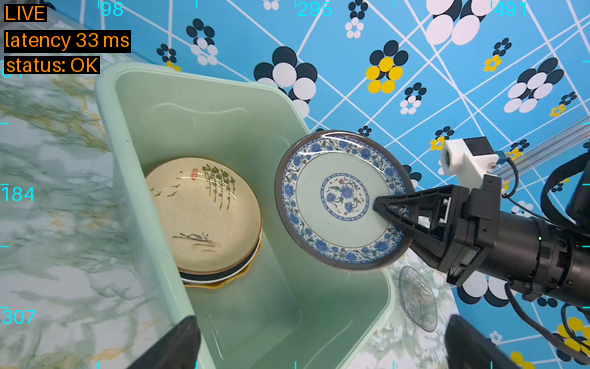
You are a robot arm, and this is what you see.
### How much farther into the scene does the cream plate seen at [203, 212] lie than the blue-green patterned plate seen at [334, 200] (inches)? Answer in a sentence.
The depth of the cream plate seen at [203, 212] exceeds that of the blue-green patterned plate seen at [334, 200] by 5.5 inches.

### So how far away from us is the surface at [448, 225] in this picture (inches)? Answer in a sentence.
Seen from the camera, the surface at [448, 225] lies at a depth of 8.2 inches.

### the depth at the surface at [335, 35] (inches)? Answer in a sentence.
By my estimate, the surface at [335, 35] is 20.6 inches from the camera.

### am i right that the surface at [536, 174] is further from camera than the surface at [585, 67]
Yes

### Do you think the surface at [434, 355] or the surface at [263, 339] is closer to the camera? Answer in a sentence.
Between the surface at [434, 355] and the surface at [263, 339], the lens is nearest to the surface at [263, 339].

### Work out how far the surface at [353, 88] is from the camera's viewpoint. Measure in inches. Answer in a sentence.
From where the picture was taken, the surface at [353, 88] is about 24.0 inches away.

